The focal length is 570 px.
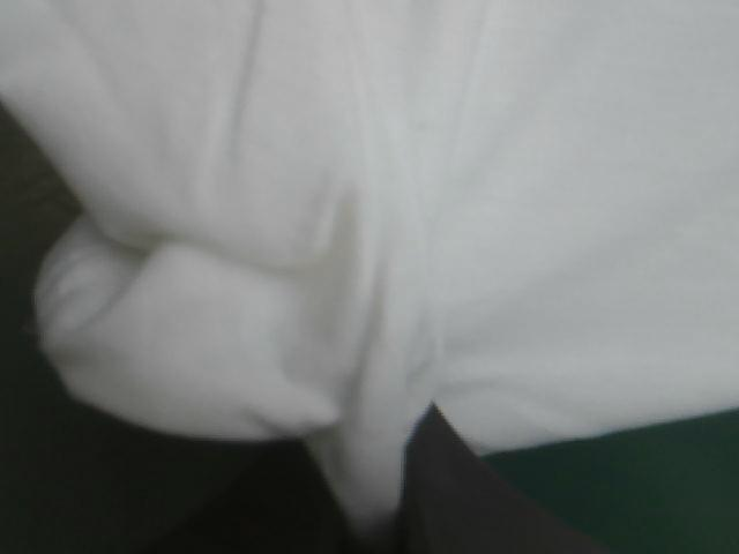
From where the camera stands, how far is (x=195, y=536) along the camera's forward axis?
61mm

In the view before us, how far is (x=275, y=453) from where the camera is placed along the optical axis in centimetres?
8.1

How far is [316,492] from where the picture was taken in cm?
7.1

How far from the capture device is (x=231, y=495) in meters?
0.070

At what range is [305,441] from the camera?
0.084 m

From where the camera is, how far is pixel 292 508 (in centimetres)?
6.7

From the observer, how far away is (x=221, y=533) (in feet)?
0.201

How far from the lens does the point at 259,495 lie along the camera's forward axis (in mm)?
70

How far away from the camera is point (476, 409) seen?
131 mm
